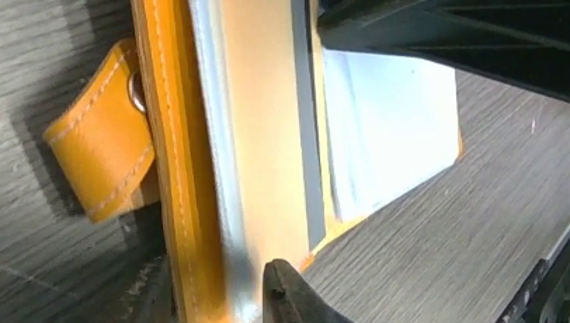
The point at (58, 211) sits 12.4 centimeters from the camera.
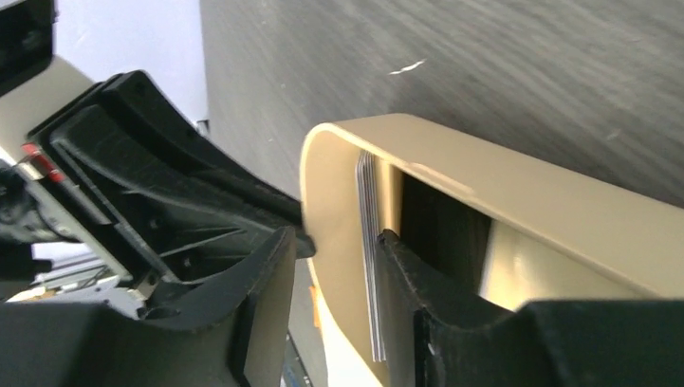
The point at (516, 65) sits 12.6 centimeters from the camera.
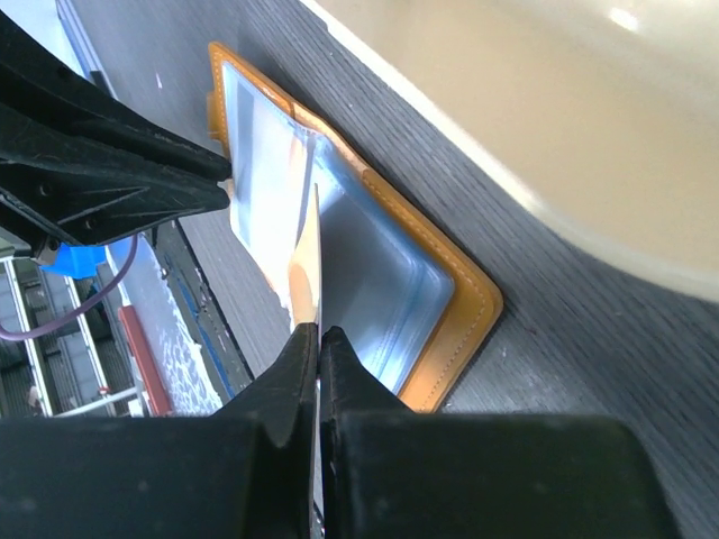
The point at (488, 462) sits 3.2 centimeters from the camera.
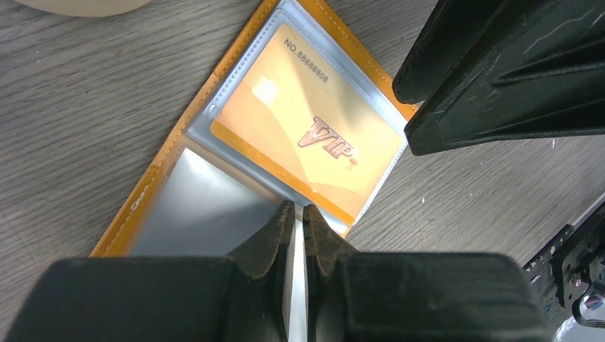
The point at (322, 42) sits 13.5 centimeters from the camera.
